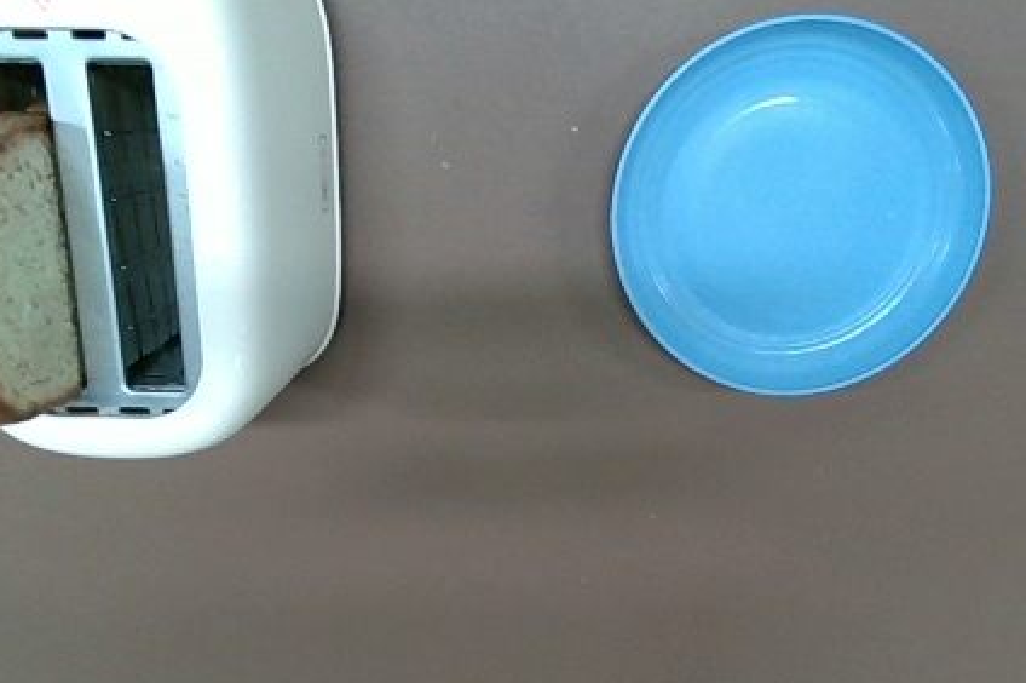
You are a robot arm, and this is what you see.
1. Is the toaster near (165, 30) at a smaller or larger distance from the camera than the round shallow blue plastic plate near (799, 219)? Choose closer or farther.
A) farther
B) closer
B)
2. Do you think the round shallow blue plastic plate near (799, 219) is narrow enough for the gripper fingers if they open to 10cm?
A) No
B) Yes
A)
3. To get the toaster to the round shallow blue plastic plate near (799, 219), which way does it have to go in the frame: down or up?
A) up
B) down
B)
